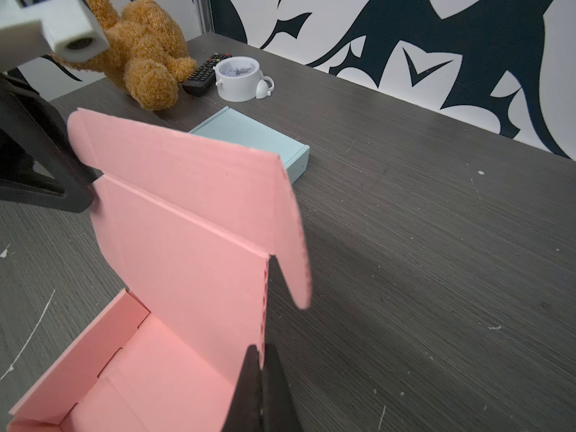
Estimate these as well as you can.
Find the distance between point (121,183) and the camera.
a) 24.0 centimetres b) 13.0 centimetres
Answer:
b)
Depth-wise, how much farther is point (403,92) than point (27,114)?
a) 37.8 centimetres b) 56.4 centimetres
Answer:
a)
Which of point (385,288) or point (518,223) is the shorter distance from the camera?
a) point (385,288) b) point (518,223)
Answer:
a)
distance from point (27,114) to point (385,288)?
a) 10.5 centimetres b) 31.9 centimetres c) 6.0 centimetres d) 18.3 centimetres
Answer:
b)
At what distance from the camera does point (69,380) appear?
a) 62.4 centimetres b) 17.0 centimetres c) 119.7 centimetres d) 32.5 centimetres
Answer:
b)
